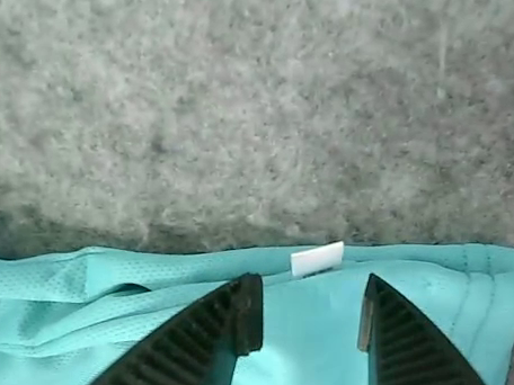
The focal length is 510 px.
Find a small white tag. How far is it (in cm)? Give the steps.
Location: (316, 260)
Endpoints: (291, 267), (343, 253)
Size in pixels = sqrt((343 - 291)^2 + (267 - 253)^2) = 54 px
Real size ≈ 1.6 cm
Distance from the camera = focal length * real size / size in pixels = 510 * 1.6 / 54 = 15.1 cm
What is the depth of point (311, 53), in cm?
13.0
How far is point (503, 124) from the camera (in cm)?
13.8
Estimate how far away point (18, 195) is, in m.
0.147
